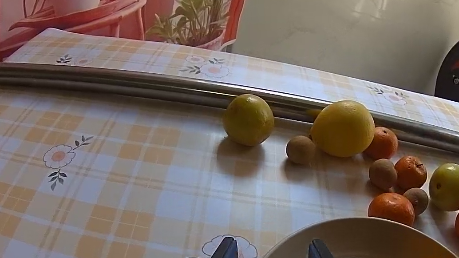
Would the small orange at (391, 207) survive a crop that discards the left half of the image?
yes
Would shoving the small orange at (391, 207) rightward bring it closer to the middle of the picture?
no
